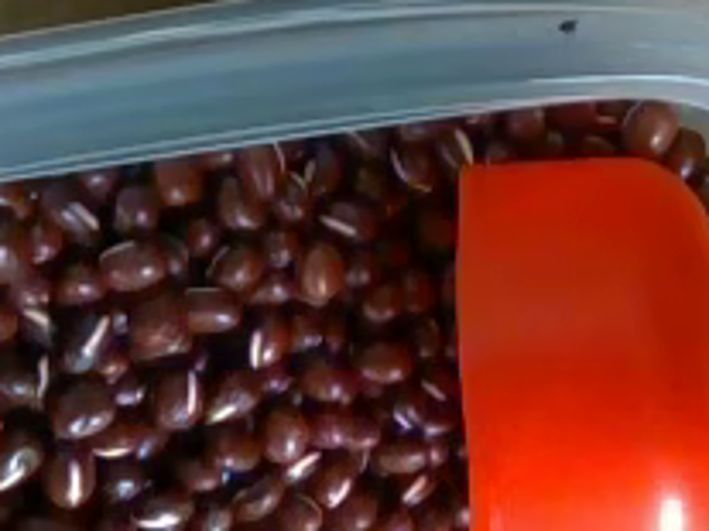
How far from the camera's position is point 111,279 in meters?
0.131

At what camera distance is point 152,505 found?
0.448 ft

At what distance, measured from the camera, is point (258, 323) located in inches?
5.43

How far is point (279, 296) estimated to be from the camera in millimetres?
137

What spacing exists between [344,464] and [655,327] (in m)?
0.046

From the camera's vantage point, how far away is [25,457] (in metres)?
0.133

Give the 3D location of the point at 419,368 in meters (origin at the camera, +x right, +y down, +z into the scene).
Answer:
(0.009, 0.013, 0.144)

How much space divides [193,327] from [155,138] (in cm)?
3.2

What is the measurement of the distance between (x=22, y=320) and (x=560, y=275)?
0.060m

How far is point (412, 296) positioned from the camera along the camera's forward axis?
0.141m

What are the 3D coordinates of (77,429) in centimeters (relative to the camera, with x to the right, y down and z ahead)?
(-3.1, 1.9, 13.2)

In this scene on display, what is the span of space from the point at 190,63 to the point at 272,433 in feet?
0.170

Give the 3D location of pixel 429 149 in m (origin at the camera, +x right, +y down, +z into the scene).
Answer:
(0.010, -0.014, 0.139)

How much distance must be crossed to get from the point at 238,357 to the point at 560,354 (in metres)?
0.041

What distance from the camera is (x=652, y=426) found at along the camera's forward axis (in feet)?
0.385

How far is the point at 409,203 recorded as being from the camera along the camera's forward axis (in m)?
0.142

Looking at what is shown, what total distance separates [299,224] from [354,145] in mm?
12

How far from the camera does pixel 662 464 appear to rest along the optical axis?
0.383 feet
